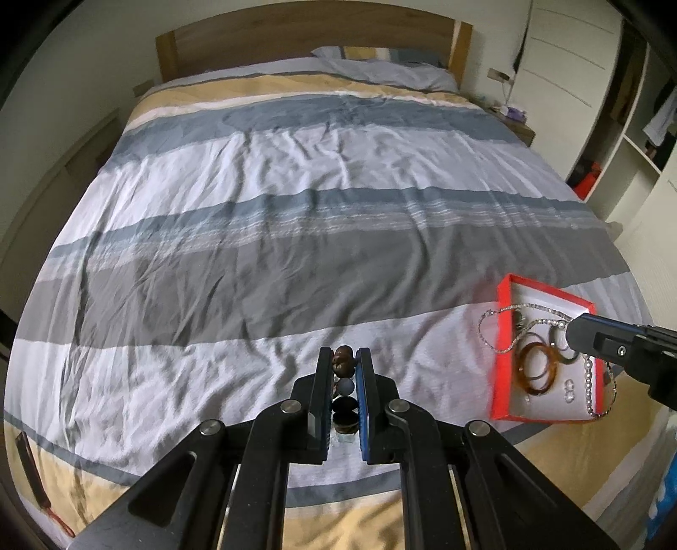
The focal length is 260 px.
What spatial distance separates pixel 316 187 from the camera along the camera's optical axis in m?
0.45

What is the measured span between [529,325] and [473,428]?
35.0 cm

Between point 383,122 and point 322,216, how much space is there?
1.584ft

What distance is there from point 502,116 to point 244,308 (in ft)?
6.16

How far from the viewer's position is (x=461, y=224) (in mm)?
422

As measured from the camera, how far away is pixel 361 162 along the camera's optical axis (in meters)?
0.52

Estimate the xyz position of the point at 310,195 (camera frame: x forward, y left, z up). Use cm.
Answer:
(44.0, 6.0, 16.5)

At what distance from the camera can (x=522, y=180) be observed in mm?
551

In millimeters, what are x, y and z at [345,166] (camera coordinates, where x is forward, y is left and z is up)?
(499, -1, 252)

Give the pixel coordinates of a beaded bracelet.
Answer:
[343,381]

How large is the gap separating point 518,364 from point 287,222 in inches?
15.79

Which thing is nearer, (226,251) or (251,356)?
(251,356)

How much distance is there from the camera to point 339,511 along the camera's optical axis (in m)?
0.20

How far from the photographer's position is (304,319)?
314mm

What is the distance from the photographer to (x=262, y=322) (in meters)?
0.31

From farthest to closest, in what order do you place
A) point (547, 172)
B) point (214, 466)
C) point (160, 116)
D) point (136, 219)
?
point (160, 116) → point (547, 172) → point (136, 219) → point (214, 466)

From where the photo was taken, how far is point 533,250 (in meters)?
0.40

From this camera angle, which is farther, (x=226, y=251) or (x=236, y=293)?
(x=226, y=251)
